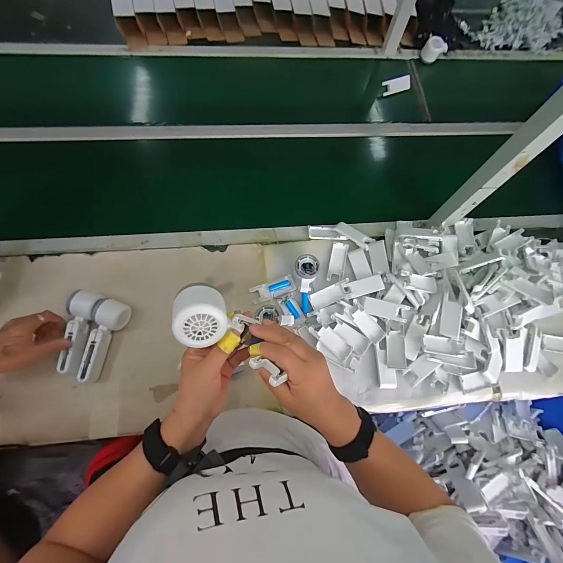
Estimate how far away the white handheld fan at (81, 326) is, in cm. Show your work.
Endpoints: (88, 292), (58, 373)
True size ≈ 18.5 cm
Size in the image = sqrt((88 - 58)^2 + (373 - 292)^2) = 86 px
Focal length ≈ 280 px
Depth = focal length * true size / size in the image = 280 * 18.5 / 86 = 60.2 cm
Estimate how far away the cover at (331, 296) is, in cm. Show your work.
Endpoints: (309, 299), (348, 281)
True size ≈ 10.4 cm
Size in the image = sqrt((348 - 309)^2 + (299 - 281)^2) = 43 px
Depth = focal length * true size / size in the image = 280 * 10.4 / 43 = 67.7 cm
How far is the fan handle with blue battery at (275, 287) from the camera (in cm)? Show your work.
Endpoints: (253, 301), (295, 286)
True size ≈ 10.7 cm
Size in the image = sqrt((295 - 253)^2 + (301 - 286)^2) = 45 px
Depth = focal length * true size / size in the image = 280 * 10.7 / 45 = 66.6 cm
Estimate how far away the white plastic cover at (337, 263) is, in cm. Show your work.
Endpoints: (337, 241), (330, 280)
True size ≈ 10.0 cm
Size in the image = sqrt((337 - 330)^2 + (280 - 241)^2) = 40 px
Depth = focal length * true size / size in the image = 280 * 10.0 / 40 = 70.0 cm
